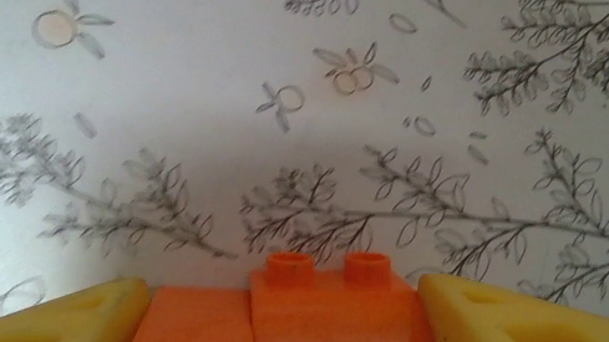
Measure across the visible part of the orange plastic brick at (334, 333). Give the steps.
Physical size ~ 3.2 cm
Edges: (254, 333), (431, 333)
Apparent size = 431 - 254 = 177 px
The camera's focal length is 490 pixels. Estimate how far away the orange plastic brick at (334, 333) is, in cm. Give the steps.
Distance = focal length * physical size / apparent size = 490 * 3.2 / 177 = 8.9 cm
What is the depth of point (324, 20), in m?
0.108
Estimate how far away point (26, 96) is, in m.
0.101
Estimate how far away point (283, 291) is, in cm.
9.1
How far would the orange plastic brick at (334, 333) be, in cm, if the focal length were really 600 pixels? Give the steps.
Distance = focal length * physical size / apparent size = 600 * 3.2 / 177 = 10.8 cm
